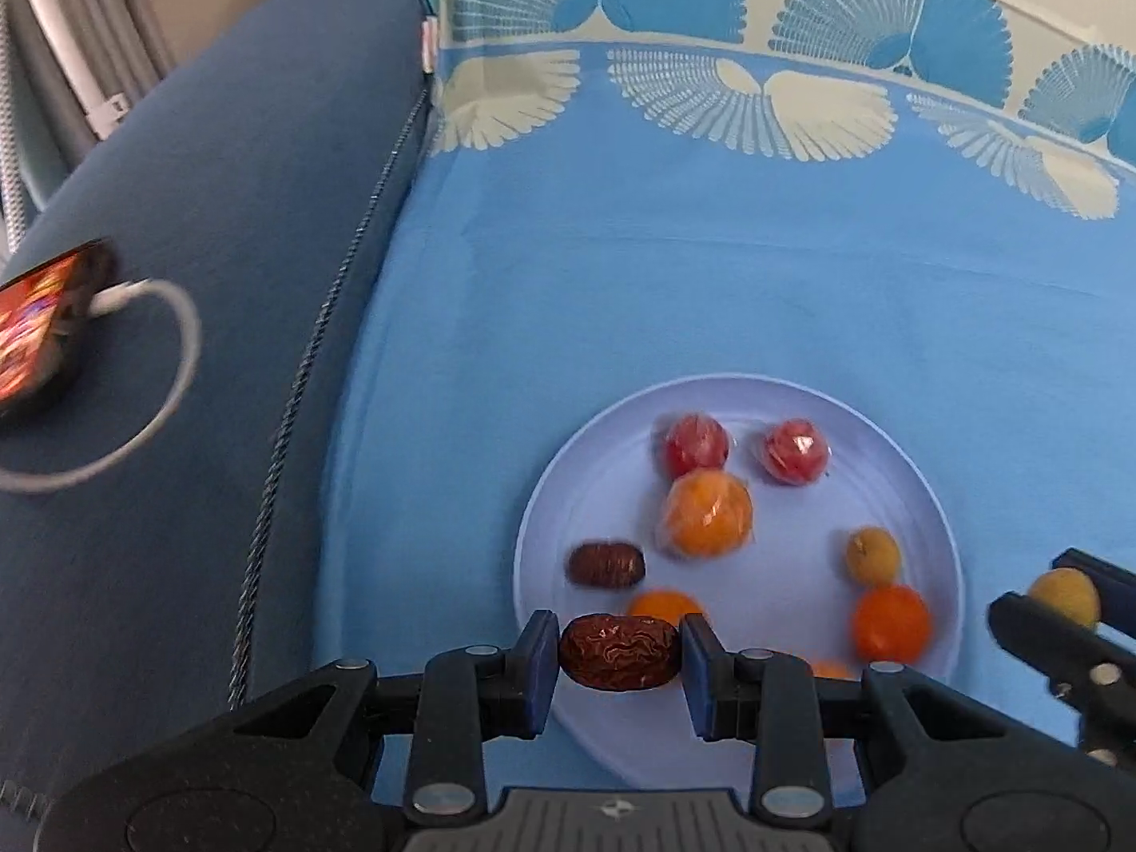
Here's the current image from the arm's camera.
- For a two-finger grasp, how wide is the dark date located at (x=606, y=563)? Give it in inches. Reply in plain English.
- About 0.8 in.
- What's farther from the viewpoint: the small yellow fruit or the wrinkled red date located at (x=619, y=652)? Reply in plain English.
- Farther: the small yellow fruit
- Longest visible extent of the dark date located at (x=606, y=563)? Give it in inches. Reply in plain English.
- Roughly 1.3 in.
